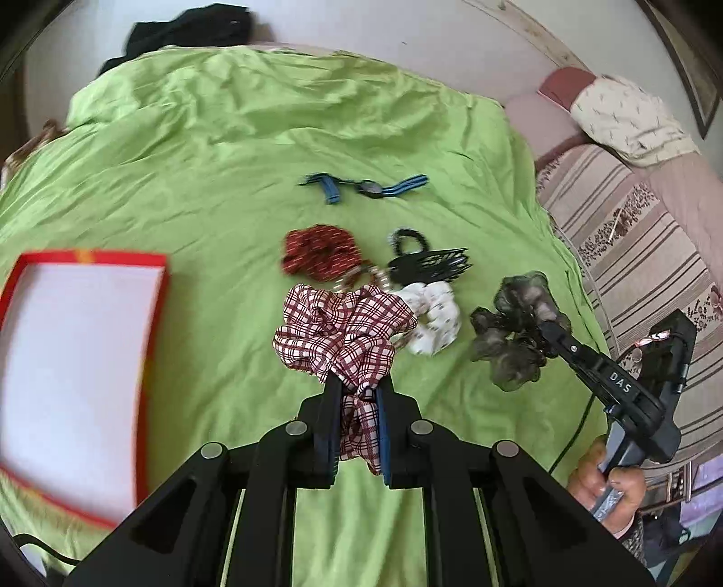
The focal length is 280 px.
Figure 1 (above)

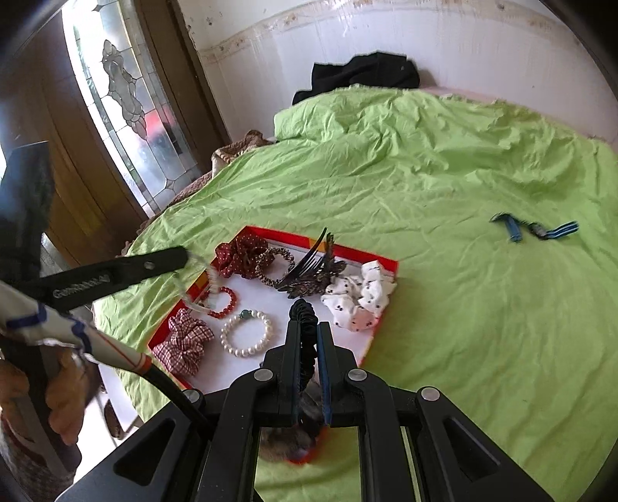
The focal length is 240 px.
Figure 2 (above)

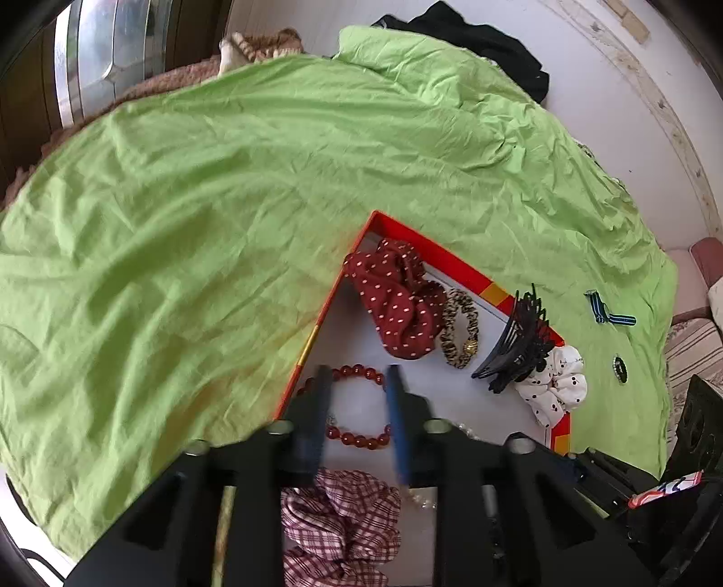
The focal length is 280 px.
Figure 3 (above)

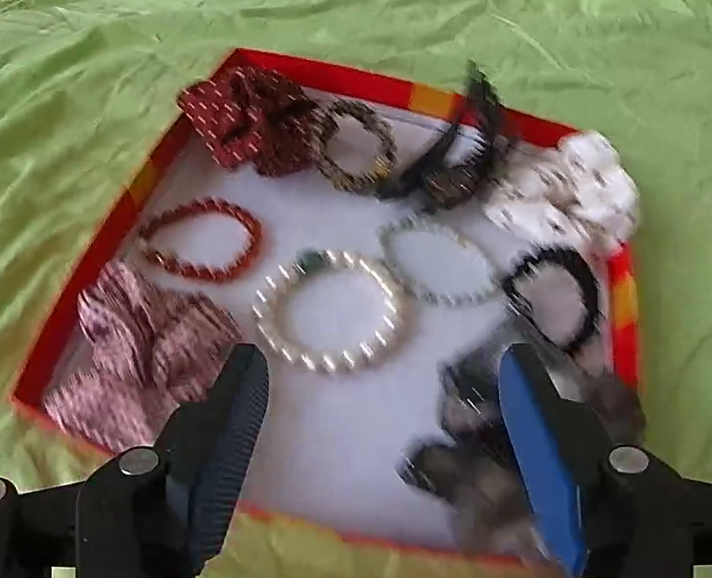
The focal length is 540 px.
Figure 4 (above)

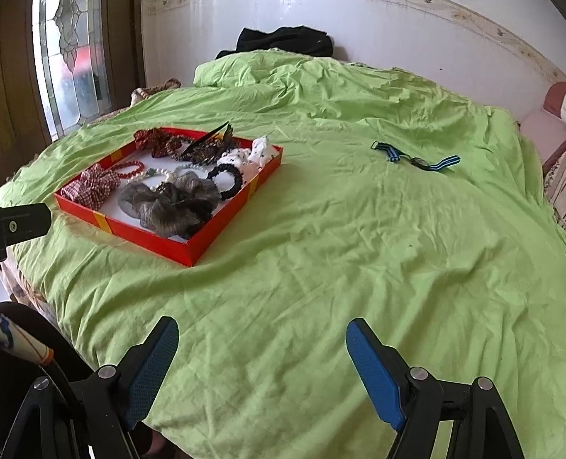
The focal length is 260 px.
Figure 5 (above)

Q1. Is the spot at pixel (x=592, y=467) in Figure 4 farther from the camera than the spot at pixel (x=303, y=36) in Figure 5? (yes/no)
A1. No.

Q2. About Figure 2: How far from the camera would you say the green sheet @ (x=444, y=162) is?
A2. 16.4 inches.

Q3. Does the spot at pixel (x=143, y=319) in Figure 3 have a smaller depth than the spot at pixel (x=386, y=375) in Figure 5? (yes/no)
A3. No.

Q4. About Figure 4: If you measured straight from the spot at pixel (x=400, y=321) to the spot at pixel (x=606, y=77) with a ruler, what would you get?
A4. 11.9 inches.

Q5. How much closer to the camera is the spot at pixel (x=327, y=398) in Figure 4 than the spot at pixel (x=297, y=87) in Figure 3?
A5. 2.5 inches.

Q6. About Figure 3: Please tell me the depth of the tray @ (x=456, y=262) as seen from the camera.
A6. 9.0 inches.

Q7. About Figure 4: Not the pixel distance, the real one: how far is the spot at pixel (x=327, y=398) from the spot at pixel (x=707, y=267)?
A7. 9.9 inches.

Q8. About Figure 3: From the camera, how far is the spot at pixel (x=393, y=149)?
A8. 12.5 inches.

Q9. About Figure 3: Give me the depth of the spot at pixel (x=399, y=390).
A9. 4.0 inches.

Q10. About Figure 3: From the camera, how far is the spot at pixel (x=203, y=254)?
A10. 6.3 inches.

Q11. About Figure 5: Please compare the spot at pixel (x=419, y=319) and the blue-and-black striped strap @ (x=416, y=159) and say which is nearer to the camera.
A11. The spot at pixel (x=419, y=319).

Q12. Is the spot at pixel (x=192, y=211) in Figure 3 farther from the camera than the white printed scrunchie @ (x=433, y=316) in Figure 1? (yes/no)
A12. No.

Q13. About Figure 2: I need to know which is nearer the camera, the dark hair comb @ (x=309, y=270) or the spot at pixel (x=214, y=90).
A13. The dark hair comb @ (x=309, y=270).

